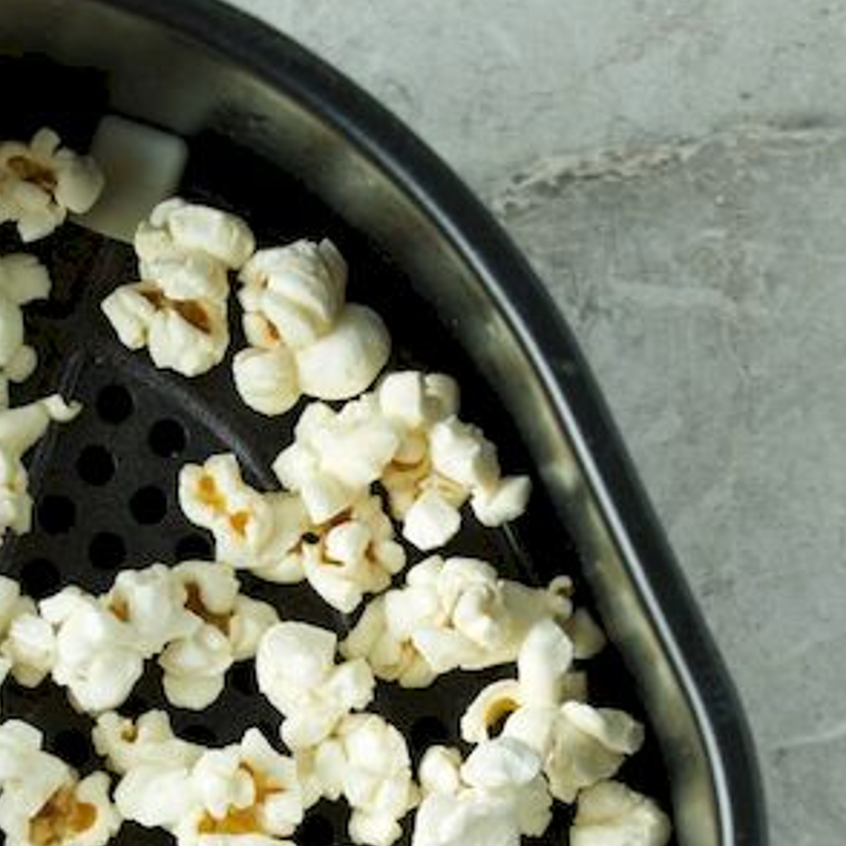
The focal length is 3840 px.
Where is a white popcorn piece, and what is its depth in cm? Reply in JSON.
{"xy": [456, 620], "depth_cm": 54.9}
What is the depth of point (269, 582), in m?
0.571
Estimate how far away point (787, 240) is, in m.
0.600
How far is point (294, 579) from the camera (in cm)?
56.9
